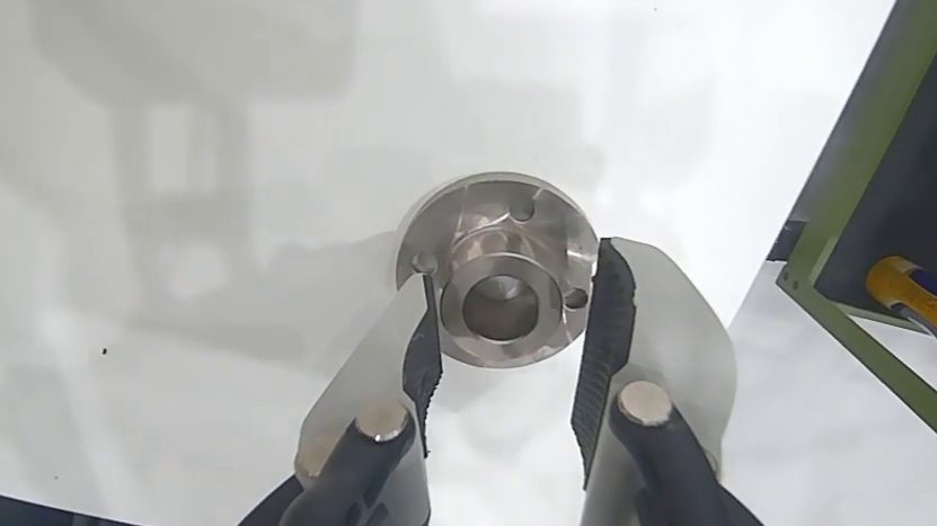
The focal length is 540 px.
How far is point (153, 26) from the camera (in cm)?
12.2
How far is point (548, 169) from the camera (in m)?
0.14
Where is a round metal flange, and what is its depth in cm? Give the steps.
Location: (507, 248)
Opposite edges: (480, 365), (508, 173)
Span in pixels = sqrt((508 - 480)^2 + (365 - 173)^2) = 194 px
Actual span ≈ 4.9 cm
Distance = focal length * actual span / span in pixels = 540 * 4.9 / 194 = 13.6 cm
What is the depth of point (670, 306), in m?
0.10
